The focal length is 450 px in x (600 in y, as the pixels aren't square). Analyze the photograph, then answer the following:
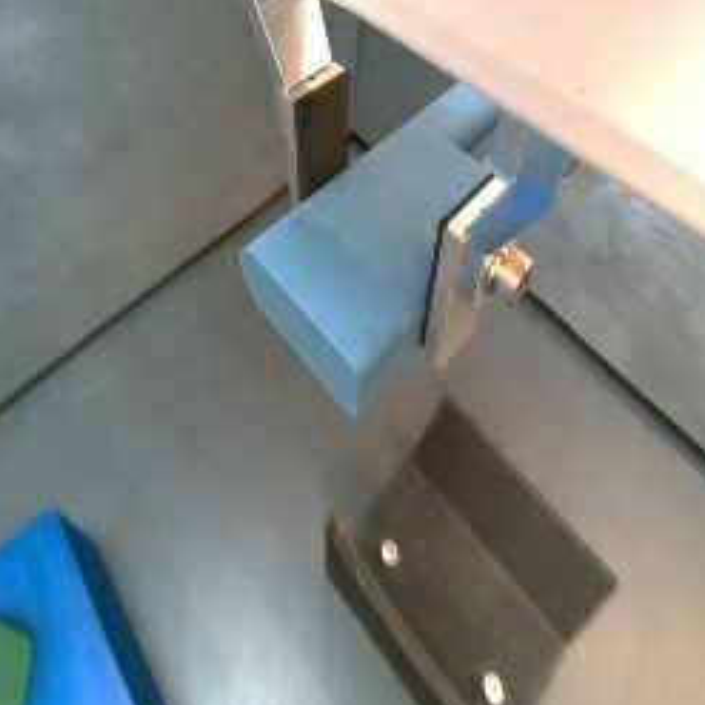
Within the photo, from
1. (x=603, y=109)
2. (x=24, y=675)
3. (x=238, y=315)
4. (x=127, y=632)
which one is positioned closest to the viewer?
(x=603, y=109)

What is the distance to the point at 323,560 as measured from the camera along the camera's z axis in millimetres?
271

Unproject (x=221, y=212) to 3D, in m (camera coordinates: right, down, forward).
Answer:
(-0.107, -0.086, 0.365)

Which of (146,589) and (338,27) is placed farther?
(338,27)

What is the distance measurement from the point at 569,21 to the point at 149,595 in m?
0.28

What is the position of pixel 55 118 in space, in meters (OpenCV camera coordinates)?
(-0.200, -0.118, 0.298)

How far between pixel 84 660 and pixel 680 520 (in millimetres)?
352

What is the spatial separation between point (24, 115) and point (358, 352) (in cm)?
29.4

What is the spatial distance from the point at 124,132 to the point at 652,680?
430 mm

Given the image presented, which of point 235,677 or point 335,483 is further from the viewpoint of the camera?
point 335,483

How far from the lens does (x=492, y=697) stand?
0.23 m

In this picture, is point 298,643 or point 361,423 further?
point 361,423

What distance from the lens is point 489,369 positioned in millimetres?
334

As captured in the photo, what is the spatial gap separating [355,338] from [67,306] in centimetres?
27.3

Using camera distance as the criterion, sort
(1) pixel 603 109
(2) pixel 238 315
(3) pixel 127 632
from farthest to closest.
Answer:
(2) pixel 238 315, (3) pixel 127 632, (1) pixel 603 109

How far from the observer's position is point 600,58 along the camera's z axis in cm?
6.2

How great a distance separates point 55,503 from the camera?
10.86 inches

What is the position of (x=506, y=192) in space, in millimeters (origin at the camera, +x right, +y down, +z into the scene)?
(37, -29, 109)

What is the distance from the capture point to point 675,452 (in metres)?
0.31

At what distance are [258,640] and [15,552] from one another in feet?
0.42

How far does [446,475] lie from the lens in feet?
0.92

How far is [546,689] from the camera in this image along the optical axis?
24.1 cm

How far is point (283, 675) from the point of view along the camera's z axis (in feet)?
0.80
